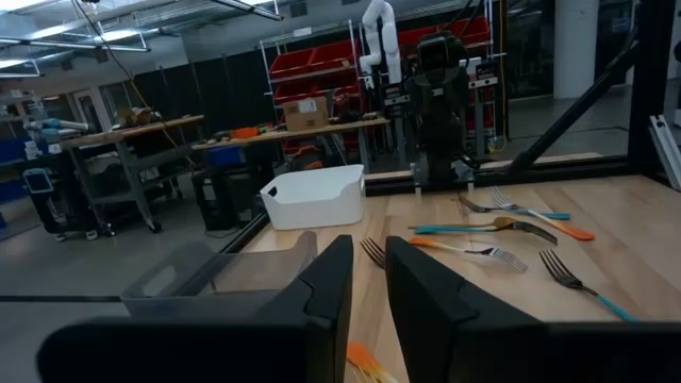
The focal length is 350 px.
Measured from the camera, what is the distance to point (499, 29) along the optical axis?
13.178 ft

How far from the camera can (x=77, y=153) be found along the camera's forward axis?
127.53 inches

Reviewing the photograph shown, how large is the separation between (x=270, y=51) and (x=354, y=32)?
1.170m

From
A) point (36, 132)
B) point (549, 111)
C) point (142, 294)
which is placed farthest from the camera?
point (549, 111)

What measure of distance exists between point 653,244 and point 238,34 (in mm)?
5354

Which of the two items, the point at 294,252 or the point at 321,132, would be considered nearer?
the point at 294,252

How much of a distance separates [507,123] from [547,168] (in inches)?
149.45

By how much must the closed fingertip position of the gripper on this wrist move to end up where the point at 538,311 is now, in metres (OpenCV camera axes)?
(0.191, 0.100, 0.240)

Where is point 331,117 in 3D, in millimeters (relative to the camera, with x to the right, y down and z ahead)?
(-97, -670, 2999)

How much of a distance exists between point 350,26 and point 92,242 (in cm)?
376.8

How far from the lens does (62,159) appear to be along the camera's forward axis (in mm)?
3240

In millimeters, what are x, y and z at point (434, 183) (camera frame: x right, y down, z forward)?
(195, -24, 730)

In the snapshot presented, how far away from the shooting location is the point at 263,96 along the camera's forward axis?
4515mm

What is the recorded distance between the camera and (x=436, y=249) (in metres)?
0.504

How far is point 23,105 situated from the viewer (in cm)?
448.6

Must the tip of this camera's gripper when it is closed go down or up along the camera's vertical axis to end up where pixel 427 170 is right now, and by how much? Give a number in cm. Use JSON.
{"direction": "up", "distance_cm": 7.3}

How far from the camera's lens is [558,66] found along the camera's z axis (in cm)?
486.6

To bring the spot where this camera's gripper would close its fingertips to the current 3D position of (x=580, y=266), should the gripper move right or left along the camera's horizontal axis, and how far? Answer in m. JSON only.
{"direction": "right", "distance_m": 0.274}

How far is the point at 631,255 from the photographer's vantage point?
408 millimetres

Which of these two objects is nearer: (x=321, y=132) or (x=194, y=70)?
(x=321, y=132)

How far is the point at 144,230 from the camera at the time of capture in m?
3.411

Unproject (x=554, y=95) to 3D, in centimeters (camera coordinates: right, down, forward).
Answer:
(310.4, -145.4, 498.9)

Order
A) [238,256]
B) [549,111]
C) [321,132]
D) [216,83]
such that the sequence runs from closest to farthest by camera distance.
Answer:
[238,256] < [321,132] < [216,83] < [549,111]

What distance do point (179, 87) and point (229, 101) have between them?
74.1cm

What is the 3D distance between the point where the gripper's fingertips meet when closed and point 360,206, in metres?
0.538

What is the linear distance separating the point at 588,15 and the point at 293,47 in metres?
4.007

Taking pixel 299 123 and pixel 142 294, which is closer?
pixel 142 294
